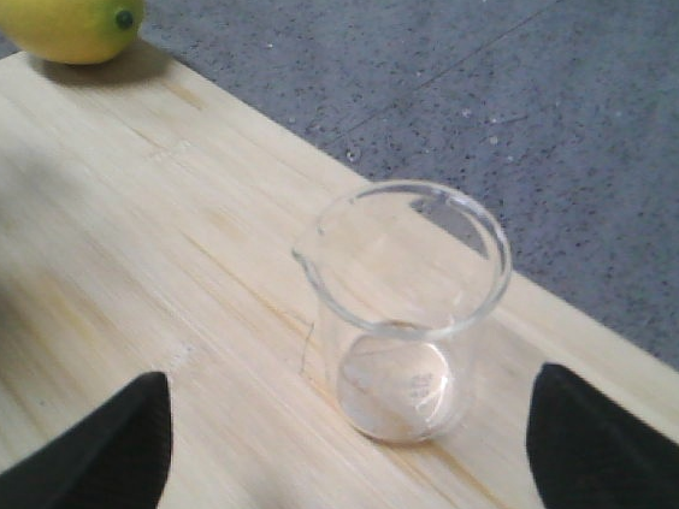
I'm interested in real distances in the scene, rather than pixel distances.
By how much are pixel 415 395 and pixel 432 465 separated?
0.071 feet

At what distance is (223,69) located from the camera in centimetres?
34.3

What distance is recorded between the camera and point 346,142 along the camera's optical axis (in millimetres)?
294

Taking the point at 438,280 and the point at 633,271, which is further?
the point at 633,271

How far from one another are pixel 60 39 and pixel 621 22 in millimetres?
321

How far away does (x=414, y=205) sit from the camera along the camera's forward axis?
15.4 cm

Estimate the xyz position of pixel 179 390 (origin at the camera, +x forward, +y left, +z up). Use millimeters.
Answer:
(105, 28, -24)

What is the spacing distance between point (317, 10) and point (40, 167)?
21.1cm

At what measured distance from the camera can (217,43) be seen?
0.362 metres

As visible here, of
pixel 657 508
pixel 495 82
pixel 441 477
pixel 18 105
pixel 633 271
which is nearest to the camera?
pixel 657 508

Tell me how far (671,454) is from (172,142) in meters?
0.236

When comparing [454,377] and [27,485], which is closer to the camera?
[27,485]

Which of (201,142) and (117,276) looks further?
(201,142)

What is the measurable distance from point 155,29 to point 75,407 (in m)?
0.272

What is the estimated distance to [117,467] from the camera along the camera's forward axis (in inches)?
3.28

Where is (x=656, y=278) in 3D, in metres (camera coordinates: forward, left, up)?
(0.230, -0.125, -0.009)

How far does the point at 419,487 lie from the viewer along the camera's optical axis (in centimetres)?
16.2

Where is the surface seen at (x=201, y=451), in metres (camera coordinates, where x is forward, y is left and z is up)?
(0.172, 0.039, -0.057)

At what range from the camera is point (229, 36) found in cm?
36.8

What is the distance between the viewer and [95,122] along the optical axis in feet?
0.917

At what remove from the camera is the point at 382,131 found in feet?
0.983

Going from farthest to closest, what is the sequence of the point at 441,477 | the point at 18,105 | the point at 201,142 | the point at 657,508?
1. the point at 18,105
2. the point at 201,142
3. the point at 441,477
4. the point at 657,508

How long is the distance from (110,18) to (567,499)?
0.900 feet
